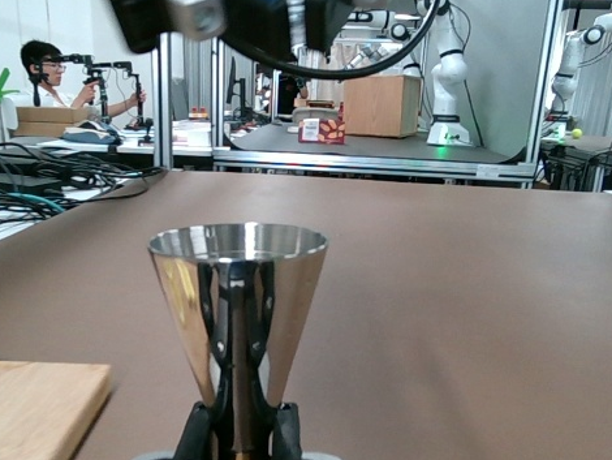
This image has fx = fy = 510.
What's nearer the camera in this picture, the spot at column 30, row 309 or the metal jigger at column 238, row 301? metal jigger at column 238, row 301
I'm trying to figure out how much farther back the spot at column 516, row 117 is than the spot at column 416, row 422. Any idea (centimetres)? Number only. 172.9
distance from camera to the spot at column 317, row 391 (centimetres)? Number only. 35.3
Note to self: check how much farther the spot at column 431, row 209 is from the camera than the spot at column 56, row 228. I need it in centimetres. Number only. 28.2
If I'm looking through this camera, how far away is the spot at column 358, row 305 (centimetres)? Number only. 50.9
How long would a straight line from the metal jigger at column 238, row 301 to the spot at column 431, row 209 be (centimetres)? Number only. 93.7
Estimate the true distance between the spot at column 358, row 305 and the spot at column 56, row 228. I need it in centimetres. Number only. 48.5
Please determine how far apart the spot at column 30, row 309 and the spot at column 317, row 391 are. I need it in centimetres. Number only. 28.5
